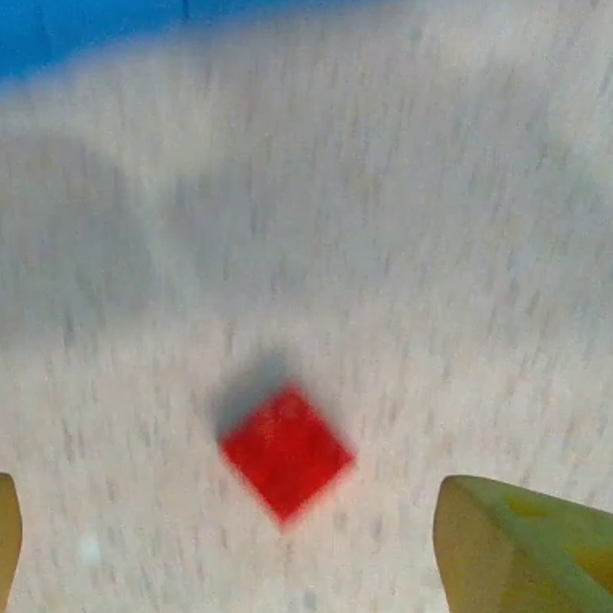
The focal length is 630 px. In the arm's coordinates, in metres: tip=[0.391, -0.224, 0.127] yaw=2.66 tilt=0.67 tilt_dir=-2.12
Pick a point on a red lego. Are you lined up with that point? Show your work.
Red lego: at (288, 453)
Spot straight below the gripper: (207, 451)
Gap right in the picture: about 0.025 m
Gap up in the picture: about 0.000 m
Picture right, in the arm's axes = (cos(yaw), sin(yaw)) = (cos(2.66), sin(2.66)) = (-0.886, 0.463)
Picture up, in the arm's axes = (-sin(yaw), cos(yaw)) = (-0.463, -0.886)
Move = gap right * picture right + gap up * picture up = 0.025 * (-0.886, 0.463) + 0.000 * (-0.463, -0.886) = (-0.022, 0.012) m
Goal = tip + move = (0.391, -0.224) + (-0.022, 0.012) = (0.369, -0.212) m
Length of the move = sqrt((-0.022)^2 + 0.012^2) = 0.025 m
Lined up (within 0.02 m)? 0.025 >= 0.02, so no
